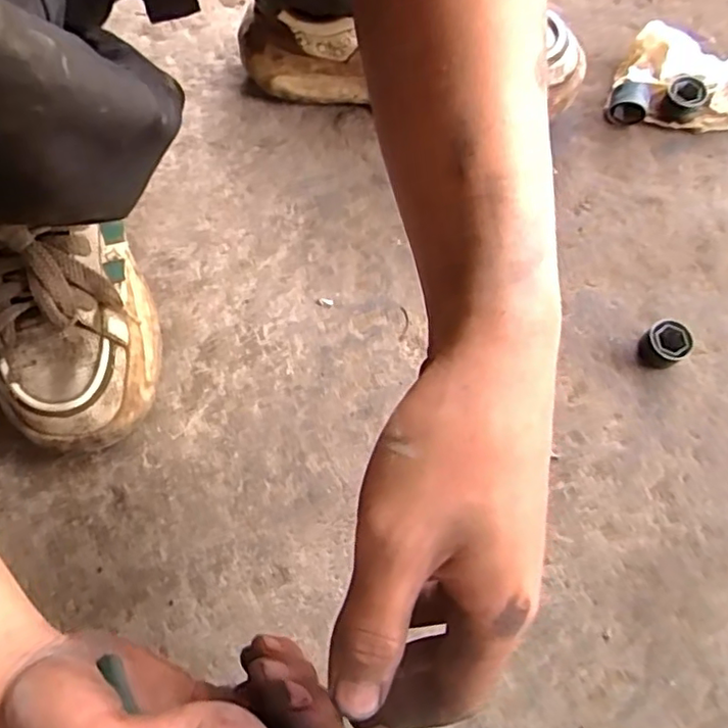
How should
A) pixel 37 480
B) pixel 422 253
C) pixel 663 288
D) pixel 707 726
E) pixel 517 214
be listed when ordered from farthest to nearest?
pixel 663 288 → pixel 37 480 → pixel 707 726 → pixel 422 253 → pixel 517 214

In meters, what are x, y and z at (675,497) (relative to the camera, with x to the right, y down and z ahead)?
(0.202, 0.087, 0.395)

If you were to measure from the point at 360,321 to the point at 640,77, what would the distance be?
30.0 centimetres

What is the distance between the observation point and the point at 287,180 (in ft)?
1.582

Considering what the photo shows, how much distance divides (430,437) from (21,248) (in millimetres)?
292

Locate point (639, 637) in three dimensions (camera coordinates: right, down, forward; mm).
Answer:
(166, 165, 368)

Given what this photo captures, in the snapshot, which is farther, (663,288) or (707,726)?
(663,288)

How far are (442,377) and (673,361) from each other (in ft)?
0.941

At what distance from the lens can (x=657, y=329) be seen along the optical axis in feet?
1.364

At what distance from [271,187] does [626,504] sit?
0.347 metres

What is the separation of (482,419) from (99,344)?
11.06 inches

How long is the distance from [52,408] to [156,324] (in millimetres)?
94

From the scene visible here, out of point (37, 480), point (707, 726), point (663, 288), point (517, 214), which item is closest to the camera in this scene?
point (517, 214)

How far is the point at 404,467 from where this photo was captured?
17.8cm

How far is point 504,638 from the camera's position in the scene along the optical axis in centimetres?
18.8

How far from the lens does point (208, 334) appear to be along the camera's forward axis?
43.6cm

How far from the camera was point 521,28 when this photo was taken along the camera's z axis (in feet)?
0.666

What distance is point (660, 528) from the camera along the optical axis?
390 mm

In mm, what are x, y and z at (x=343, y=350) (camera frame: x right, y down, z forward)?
(-15, -9, 432)

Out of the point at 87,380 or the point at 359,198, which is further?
the point at 359,198

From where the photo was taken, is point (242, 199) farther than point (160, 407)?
Yes

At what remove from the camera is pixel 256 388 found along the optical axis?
0.421 m

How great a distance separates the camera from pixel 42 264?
0.351 meters
